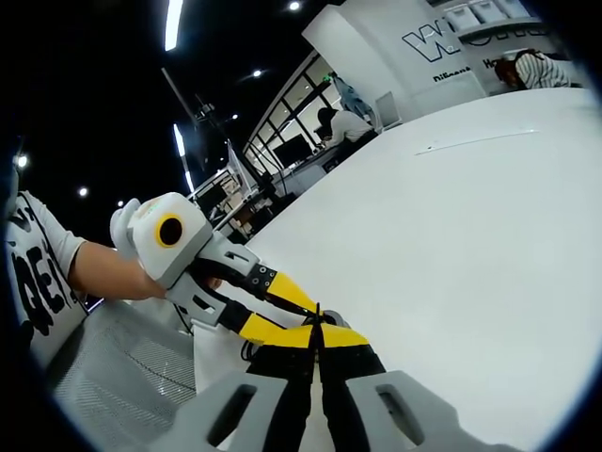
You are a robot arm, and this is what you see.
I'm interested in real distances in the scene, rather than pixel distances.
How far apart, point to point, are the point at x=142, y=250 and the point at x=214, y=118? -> Roughly 87.2 cm
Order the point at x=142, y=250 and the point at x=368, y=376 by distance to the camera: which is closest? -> The point at x=368, y=376
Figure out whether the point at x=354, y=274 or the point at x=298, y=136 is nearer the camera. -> The point at x=354, y=274
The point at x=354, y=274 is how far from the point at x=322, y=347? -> Roughly 12.4 cm
